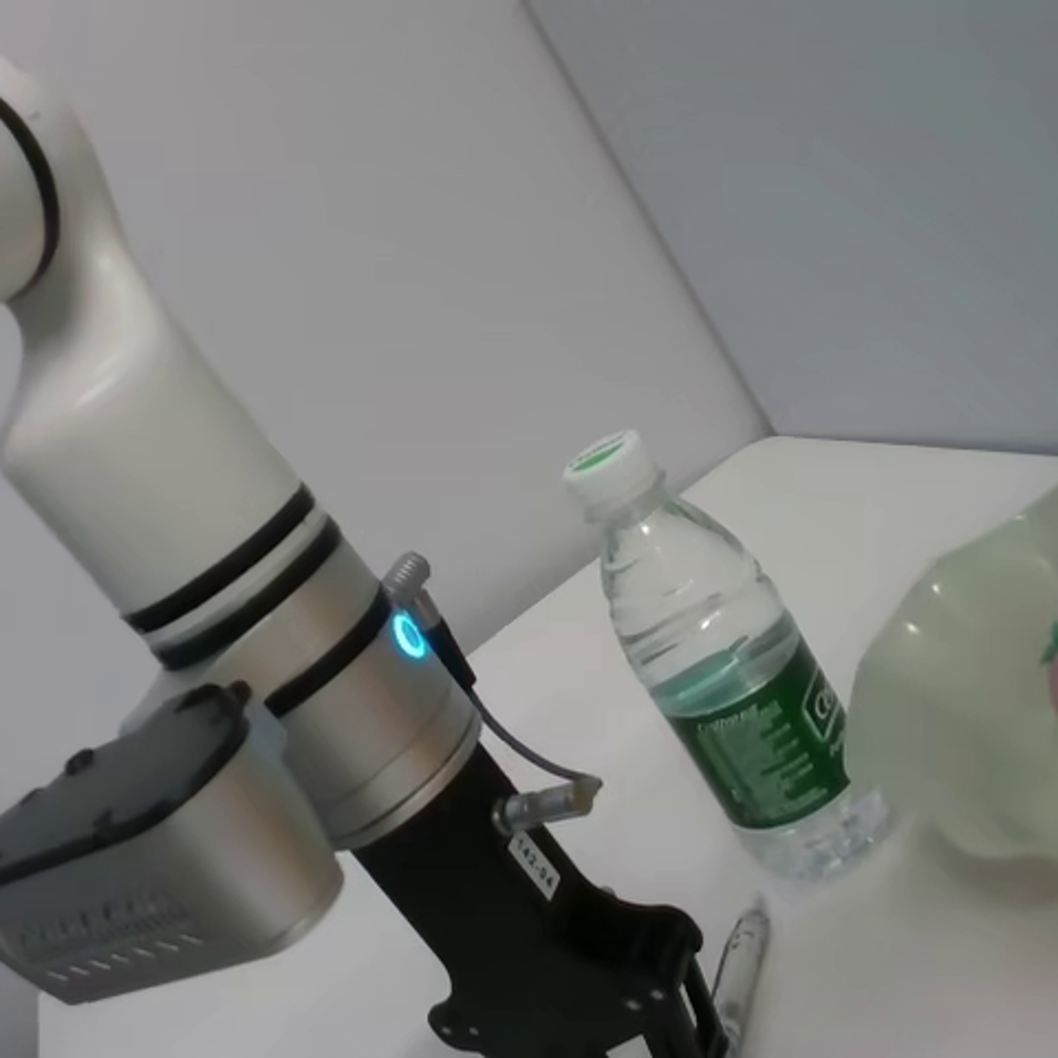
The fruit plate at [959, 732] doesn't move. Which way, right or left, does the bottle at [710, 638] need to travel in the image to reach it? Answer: Right.
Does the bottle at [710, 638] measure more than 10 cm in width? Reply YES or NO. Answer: NO.
